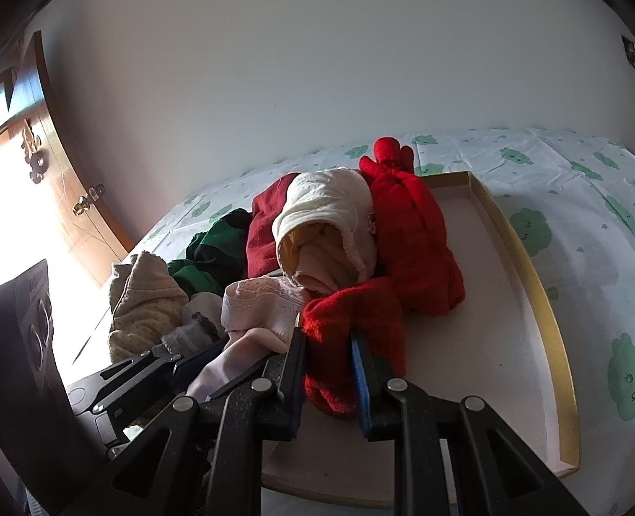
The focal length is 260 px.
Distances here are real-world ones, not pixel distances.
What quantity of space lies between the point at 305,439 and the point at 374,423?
8.0 cm

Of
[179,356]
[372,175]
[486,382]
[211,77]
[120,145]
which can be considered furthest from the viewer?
[120,145]

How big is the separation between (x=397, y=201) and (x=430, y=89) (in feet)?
1.273

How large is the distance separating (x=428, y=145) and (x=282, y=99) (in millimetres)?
314

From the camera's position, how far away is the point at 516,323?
12.2cm

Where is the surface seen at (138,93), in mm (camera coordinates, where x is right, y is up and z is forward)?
(-526, 489, 506)

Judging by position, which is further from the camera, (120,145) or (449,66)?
(120,145)

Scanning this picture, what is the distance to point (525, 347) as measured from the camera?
0.357ft

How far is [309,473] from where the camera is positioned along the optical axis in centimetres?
10.2

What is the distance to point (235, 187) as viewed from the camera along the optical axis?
21.83 inches

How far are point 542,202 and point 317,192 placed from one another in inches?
9.38

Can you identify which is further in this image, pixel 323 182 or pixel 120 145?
pixel 120 145

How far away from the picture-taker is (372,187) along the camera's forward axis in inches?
7.15

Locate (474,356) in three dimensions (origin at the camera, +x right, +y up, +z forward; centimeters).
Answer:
(9.1, -5.6, 12.2)

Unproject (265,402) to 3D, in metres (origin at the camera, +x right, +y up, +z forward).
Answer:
(-0.017, -0.047, 0.074)

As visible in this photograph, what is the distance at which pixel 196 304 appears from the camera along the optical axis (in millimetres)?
179

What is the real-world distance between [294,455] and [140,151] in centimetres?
90.8

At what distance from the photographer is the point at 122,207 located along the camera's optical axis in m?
0.856

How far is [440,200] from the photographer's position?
0.240 m

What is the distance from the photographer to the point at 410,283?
5.31 inches

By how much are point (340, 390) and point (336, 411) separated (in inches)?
0.53

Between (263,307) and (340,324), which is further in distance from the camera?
(263,307)

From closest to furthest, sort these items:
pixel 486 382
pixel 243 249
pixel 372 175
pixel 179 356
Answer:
1. pixel 486 382
2. pixel 179 356
3. pixel 372 175
4. pixel 243 249
